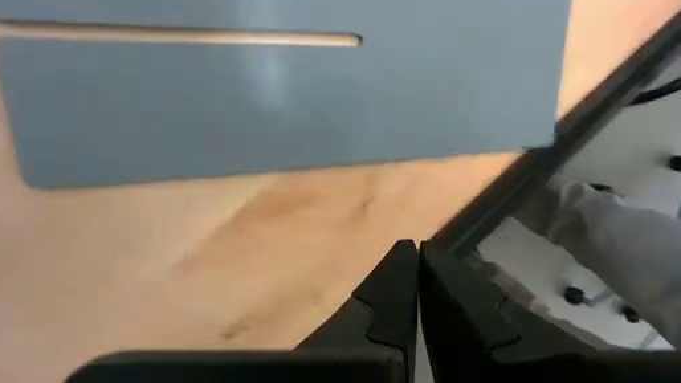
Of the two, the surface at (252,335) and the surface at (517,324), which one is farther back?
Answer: Checking the surface at (252,335) against the surface at (517,324), the farther from the camera turns out to be the surface at (252,335).
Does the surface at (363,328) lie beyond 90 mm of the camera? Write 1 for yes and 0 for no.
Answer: 0
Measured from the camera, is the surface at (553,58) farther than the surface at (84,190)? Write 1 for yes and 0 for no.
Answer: 1
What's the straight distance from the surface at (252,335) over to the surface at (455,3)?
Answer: The surface at (252,335) and the surface at (455,3) sit about 136 mm from each other.
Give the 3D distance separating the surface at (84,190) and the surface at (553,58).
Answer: In the real scene, the surface at (84,190) and the surface at (553,58) are separated by 167 mm, point to point.
